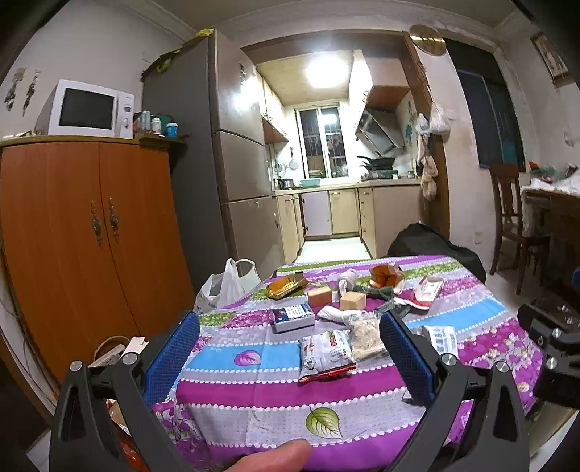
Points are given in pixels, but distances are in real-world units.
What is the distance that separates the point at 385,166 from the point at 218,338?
234.3cm

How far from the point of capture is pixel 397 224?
66.34 inches

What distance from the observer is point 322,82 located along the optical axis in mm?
2477

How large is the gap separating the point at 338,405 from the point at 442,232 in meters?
1.67

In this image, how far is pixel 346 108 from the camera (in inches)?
124.03

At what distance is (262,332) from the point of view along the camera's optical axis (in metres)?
0.38

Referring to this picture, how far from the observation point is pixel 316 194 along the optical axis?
3.20m

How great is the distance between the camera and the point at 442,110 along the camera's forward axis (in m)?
1.08

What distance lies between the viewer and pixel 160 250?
0.83 metres

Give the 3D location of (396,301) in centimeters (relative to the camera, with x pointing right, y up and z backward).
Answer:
(19.7, -9.9, -36.8)

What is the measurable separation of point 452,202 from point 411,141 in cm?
85.9

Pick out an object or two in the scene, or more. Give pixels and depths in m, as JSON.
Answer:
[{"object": "striped tablecloth", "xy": [253, 385], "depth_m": 0.255}, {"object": "snack wrapper", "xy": [326, 354], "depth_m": 0.259}]

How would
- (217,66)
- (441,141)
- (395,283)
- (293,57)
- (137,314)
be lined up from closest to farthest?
(395,283) < (137,314) < (217,66) < (441,141) < (293,57)

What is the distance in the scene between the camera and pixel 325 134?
343.1 centimetres

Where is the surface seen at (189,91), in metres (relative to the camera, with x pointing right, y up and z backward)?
(-0.510, 0.797, -0.853)

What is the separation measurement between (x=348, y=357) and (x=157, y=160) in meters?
1.00

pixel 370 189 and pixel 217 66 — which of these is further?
pixel 370 189

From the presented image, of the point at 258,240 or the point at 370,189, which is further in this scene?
the point at 370,189
